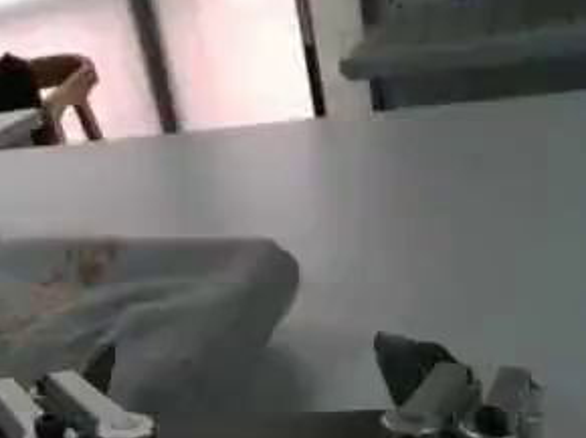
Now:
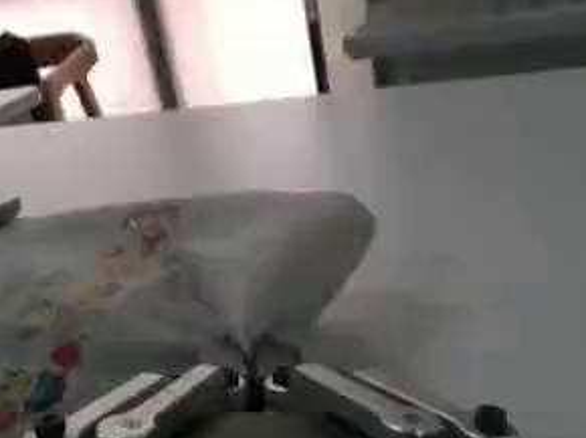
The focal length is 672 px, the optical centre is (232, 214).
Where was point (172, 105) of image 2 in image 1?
[171, 127]
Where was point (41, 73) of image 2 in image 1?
[42, 95]
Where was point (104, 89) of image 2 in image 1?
[104, 110]
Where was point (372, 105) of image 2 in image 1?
[364, 132]
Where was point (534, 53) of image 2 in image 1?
[529, 73]
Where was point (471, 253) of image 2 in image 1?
[454, 277]
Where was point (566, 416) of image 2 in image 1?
out of view
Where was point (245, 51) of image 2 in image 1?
[244, 72]
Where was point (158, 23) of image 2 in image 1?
[158, 44]
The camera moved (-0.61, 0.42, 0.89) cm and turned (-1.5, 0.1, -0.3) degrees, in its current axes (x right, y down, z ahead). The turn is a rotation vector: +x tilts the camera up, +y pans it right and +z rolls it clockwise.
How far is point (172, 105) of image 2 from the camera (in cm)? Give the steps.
Match in image 1: (171, 127)
Lens distortion: small
With the camera's turn undone = (171, 127) rotated by (1.5, -0.1, 0.3) degrees = (170, 109)
Disparity in y = 109 - 105 = 4 px, too small to triangulate
Depth ≈ 200.1 cm
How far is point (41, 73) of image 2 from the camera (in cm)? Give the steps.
Match in image 1: (42, 95)
Lens distortion: small
With the camera's turn undone = (42, 95) rotated by (1.5, -0.1, 0.3) degrees = (40, 76)
Disparity in y = 76 - 73 = 3 px, too small to triangulate
Depth ≈ 195.0 cm
